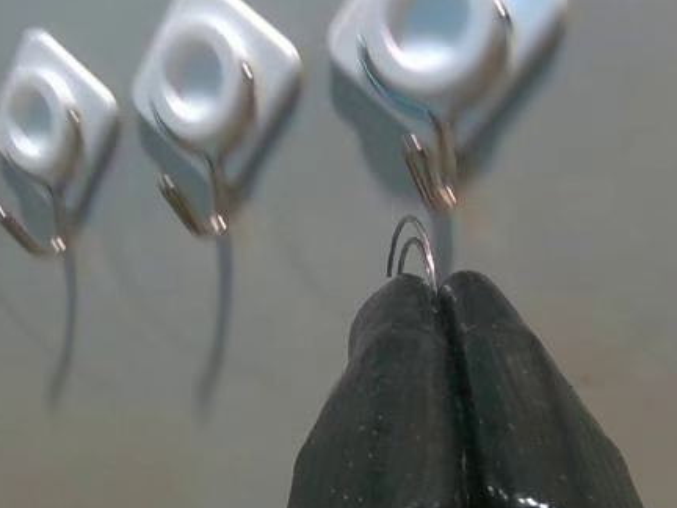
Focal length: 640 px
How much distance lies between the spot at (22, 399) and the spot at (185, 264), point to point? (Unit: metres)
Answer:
0.089 metres
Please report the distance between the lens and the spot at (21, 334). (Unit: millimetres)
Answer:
214 millimetres
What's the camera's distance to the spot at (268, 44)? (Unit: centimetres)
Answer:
15.0 centimetres
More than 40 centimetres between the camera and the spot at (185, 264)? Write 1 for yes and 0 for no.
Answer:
0
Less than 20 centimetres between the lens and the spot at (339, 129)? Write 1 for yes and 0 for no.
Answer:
1
